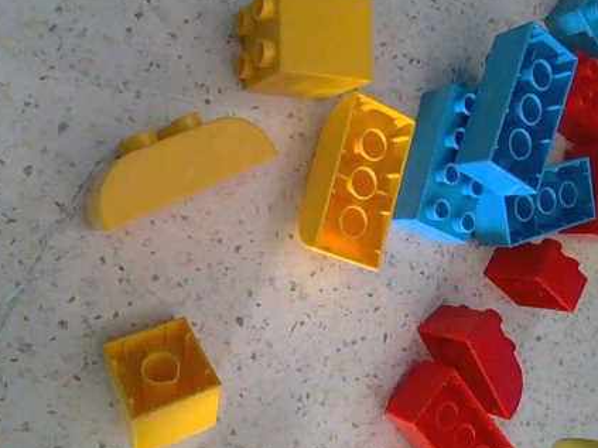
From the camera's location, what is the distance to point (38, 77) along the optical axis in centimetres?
18.1

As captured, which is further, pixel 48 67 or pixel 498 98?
pixel 498 98

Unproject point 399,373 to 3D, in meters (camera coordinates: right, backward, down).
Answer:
(0.046, -0.255, 0.070)

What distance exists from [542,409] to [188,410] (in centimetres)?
21.6

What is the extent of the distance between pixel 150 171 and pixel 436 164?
5.00 inches

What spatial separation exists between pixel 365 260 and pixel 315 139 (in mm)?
55

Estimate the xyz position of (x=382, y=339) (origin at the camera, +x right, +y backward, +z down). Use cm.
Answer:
(3.8, -25.1, 5.3)

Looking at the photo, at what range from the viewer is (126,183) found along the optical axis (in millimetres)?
164

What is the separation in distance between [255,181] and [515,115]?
110 millimetres

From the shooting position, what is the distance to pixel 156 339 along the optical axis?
0.630 feet

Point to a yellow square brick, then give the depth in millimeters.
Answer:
(163, 383), 176 millimeters

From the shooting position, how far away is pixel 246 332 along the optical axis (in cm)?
21.8

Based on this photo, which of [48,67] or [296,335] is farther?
[296,335]

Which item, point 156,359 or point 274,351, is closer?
point 156,359

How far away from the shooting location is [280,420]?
22.5 centimetres

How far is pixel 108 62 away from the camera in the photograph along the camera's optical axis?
19.3 centimetres

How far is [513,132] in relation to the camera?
0.231m

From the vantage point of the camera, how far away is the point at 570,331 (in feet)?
1.034
